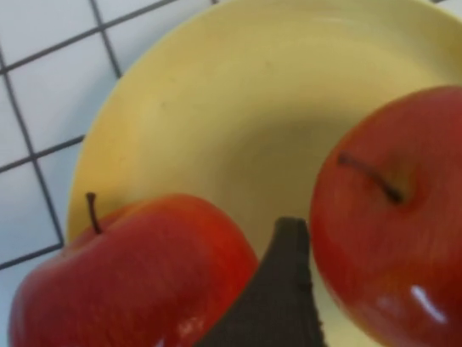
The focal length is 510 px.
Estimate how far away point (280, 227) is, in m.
0.106
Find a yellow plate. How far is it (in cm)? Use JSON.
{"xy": [256, 92], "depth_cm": 21.4}
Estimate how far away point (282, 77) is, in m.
0.212
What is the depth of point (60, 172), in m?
0.233
